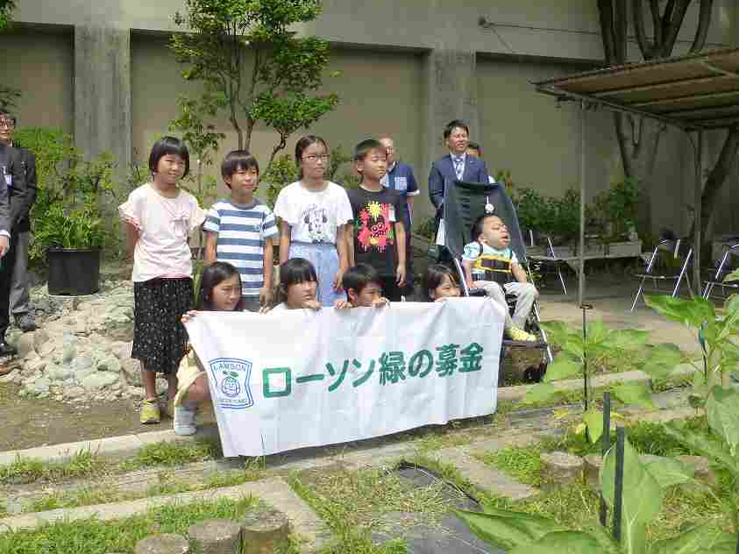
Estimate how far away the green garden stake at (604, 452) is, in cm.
162.3
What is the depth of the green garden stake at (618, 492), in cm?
121.3
